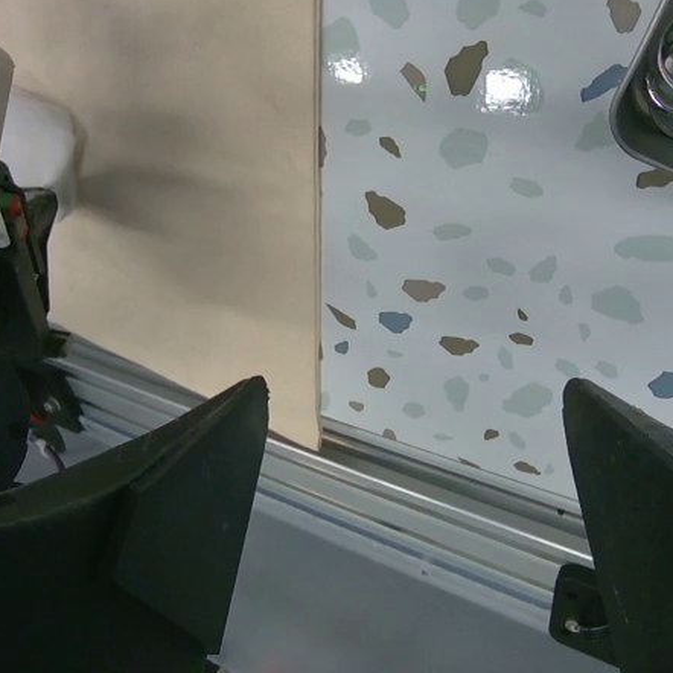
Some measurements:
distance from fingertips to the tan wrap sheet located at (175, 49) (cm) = 19.0
